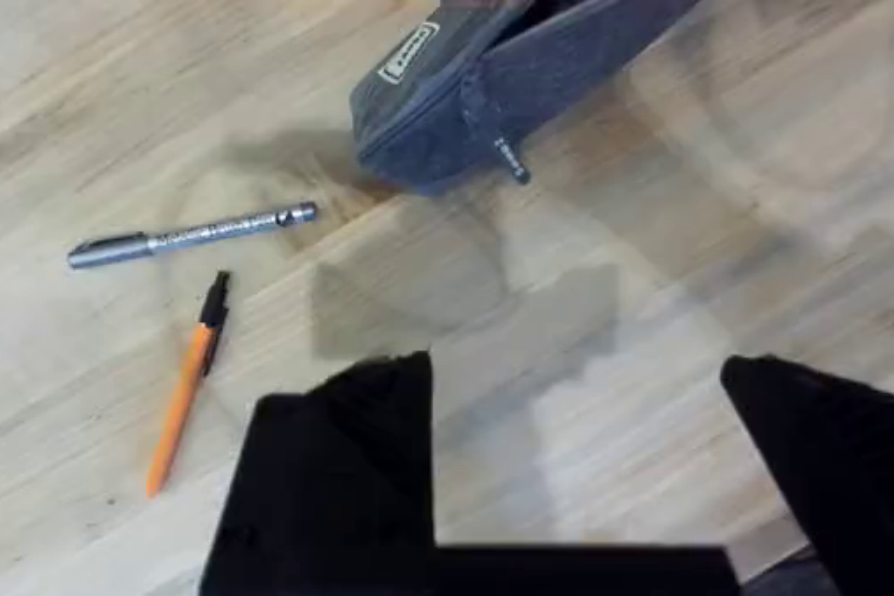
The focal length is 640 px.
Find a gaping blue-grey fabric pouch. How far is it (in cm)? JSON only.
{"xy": [500, 60], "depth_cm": 29.8}
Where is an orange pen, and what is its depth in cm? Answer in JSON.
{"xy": [212, 321], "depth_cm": 37.8}
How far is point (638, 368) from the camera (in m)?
0.423
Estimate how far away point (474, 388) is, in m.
0.412
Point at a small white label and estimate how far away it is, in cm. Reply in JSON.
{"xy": [395, 69], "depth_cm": 33.3}
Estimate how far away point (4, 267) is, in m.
0.368
